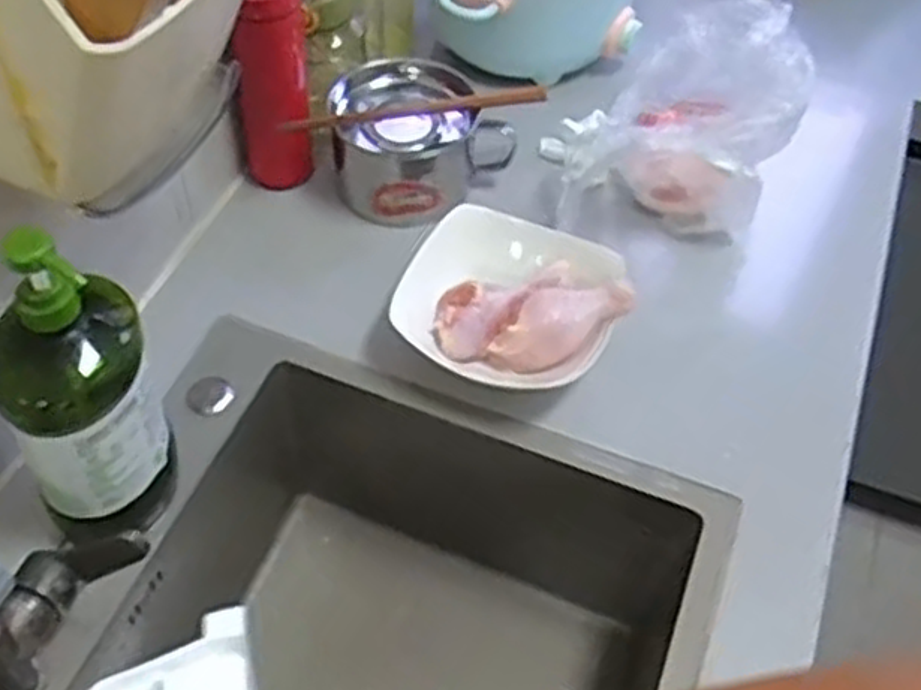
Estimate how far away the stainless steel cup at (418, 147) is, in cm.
95.1
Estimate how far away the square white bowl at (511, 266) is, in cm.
84.3
